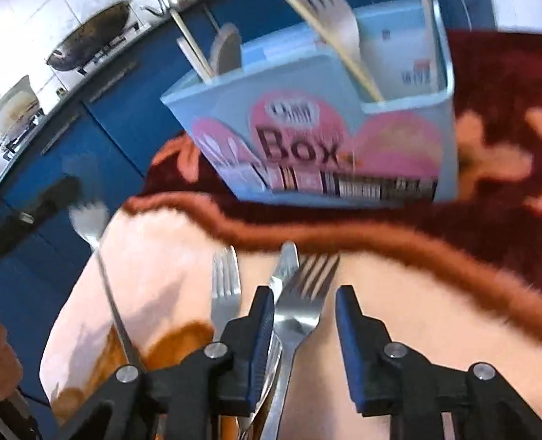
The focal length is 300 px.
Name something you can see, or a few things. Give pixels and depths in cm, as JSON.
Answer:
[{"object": "stainless steel fork", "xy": [297, 314], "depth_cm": 15.1}, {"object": "thin metal utensil", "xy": [109, 292], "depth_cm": 26.6}, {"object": "steel knife", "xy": [286, 265], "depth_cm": 18.1}, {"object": "plush red-and-cream blanket", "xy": [472, 319], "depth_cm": 11.0}]

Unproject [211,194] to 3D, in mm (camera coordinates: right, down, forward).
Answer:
(-60, -25, 292)

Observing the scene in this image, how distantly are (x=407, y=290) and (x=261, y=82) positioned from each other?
0.131 meters

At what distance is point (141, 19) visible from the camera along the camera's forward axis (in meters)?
0.883

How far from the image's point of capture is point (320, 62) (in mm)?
121

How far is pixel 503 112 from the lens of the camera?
0.174 metres

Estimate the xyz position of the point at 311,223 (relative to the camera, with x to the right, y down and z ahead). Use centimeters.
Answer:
(2.7, 0.2, 20.0)

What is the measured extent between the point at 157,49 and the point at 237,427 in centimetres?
74.7

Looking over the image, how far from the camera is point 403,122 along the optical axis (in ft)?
0.429

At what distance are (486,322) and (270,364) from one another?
4.24 inches

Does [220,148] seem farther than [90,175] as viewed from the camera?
Yes

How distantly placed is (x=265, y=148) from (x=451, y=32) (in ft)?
1.138

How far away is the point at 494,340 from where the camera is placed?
0.324 ft

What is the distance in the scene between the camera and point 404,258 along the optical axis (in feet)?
0.490

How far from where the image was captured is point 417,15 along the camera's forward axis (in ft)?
0.413

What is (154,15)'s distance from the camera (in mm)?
879

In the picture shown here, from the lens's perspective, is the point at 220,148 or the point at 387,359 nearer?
the point at 387,359

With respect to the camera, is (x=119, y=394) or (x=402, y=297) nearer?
(x=119, y=394)
